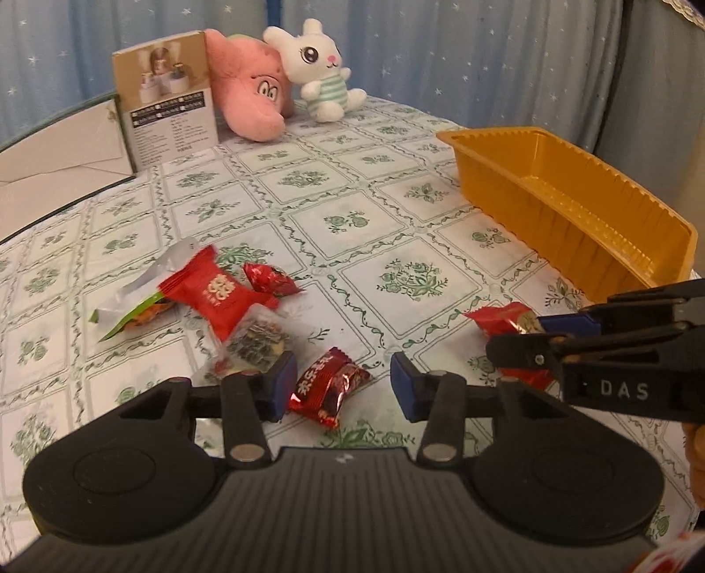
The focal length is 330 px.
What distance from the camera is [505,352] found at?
0.157 m

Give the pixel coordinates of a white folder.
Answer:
[57, 154]

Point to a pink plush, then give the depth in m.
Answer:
(247, 93), 0.407 m

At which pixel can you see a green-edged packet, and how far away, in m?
(132, 309), 0.181 m

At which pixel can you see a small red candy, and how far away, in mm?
(270, 279), 212 mm

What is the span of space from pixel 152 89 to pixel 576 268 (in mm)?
518

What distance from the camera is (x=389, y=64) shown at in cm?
71.0

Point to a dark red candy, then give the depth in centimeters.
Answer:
(332, 387), 16.1 centimeters

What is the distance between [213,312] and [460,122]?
2.989 feet

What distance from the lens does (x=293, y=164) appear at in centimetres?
36.7

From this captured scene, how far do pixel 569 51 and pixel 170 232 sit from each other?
1235mm

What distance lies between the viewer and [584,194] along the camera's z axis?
0.324 meters

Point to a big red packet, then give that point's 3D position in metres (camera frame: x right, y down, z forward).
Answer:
(217, 294), at (-0.076, 0.009, 0.188)

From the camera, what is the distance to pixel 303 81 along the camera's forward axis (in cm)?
43.6

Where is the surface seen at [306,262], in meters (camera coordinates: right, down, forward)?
(-0.028, -0.012, 0.248)

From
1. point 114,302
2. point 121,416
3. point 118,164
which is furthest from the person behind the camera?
point 118,164

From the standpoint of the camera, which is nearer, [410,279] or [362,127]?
[410,279]

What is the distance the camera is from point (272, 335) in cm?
17.6

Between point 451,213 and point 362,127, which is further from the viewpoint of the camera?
point 362,127

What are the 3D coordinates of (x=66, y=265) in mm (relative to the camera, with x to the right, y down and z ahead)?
(-275, -14, 240)

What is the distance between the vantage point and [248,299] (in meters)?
0.193

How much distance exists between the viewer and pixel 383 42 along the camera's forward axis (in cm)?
66.4

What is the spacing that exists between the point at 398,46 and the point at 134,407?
0.892 metres
